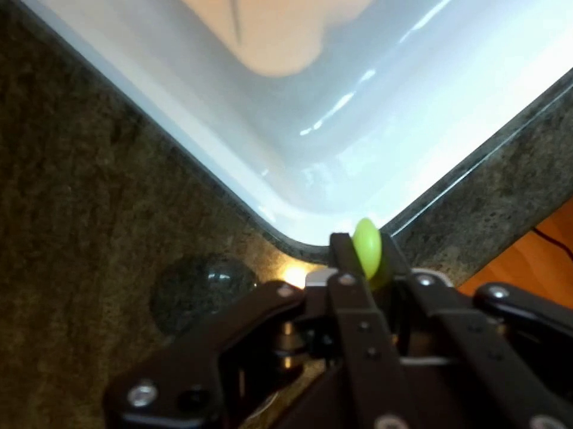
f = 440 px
<question>Give me the depth of the green knife at pixel (367, 251).
a) 0.15 meters
b) 0.10 meters</question>
<answer>a) 0.15 meters</answer>
<question>Which is nearer to the camera, would you say: the spot at (302, 93) or the spot at (512, 271)?
a) the spot at (302, 93)
b) the spot at (512, 271)</question>
<answer>a) the spot at (302, 93)</answer>
<question>Need the camera-distance difference: the spot at (419, 93) minus the spot at (197, 348).
a) 0.37 meters
b) 0.21 meters</question>
<answer>a) 0.37 meters</answer>
<question>i need the depth for the spot at (193, 139)
a) 0.16 meters
b) 0.34 meters</question>
<answer>b) 0.34 meters</answer>
